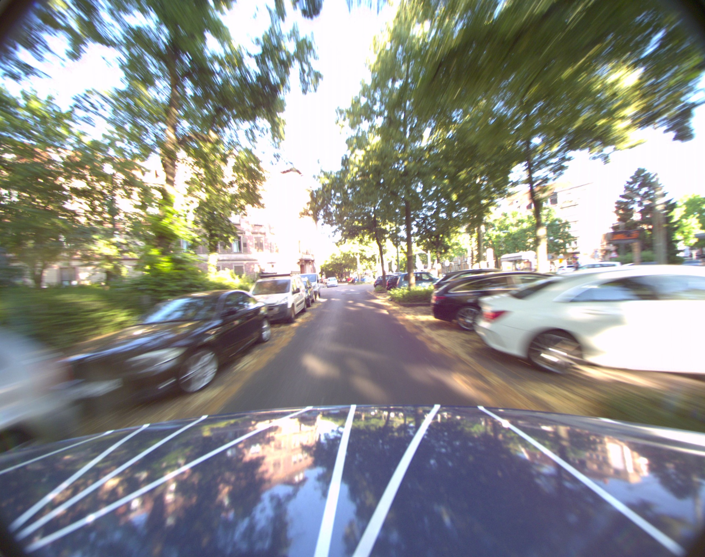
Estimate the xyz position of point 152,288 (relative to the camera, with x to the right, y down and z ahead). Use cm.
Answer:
(-638, 23, 783)

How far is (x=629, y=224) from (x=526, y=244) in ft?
63.1

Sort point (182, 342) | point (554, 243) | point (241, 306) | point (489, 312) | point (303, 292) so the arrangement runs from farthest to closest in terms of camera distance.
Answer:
point (554, 243) > point (303, 292) > point (241, 306) > point (489, 312) > point (182, 342)

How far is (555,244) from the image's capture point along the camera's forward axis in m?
50.4

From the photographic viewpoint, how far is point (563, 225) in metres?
48.8

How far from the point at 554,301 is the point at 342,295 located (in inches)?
695

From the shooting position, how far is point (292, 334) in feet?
24.8

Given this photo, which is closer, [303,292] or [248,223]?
[303,292]

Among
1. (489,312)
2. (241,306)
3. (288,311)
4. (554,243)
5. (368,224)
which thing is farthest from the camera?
(554,243)

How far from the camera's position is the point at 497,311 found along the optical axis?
3959mm

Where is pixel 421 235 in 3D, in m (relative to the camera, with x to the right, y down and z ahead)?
(6.73, -4.54, 24.77)

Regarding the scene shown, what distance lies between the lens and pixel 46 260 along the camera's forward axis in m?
15.2

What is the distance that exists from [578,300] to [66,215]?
23.8 meters

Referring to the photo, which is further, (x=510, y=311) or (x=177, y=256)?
(x=177, y=256)

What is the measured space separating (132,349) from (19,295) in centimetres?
527

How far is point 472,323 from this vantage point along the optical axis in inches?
247

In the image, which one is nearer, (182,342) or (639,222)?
(182,342)

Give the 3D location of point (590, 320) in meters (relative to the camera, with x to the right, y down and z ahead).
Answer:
(3.06, 0.51, 3.20)

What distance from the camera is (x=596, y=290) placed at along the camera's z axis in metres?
3.29

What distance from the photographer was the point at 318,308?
45.0 feet

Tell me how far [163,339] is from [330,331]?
4517 mm

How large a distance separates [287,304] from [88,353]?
5.27 meters

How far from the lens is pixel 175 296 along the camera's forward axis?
787 cm
